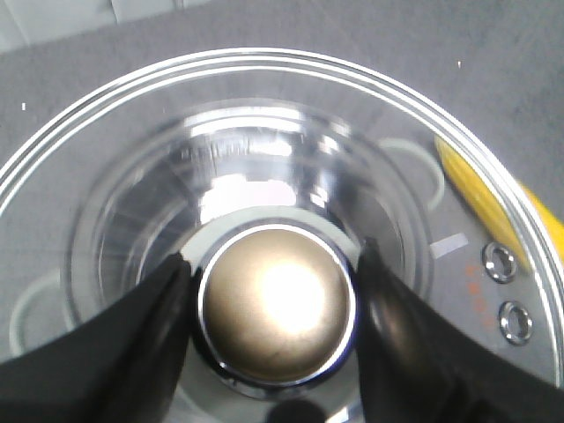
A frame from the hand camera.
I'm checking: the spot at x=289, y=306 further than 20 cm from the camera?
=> No.
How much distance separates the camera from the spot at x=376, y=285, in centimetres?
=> About 10.4 cm.
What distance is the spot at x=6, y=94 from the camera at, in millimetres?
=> About 523 mm.
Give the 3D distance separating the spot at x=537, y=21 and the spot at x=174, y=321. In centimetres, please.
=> About 73.5 cm.
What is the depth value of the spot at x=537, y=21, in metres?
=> About 0.645 m.
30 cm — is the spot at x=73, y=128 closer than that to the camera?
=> Yes.
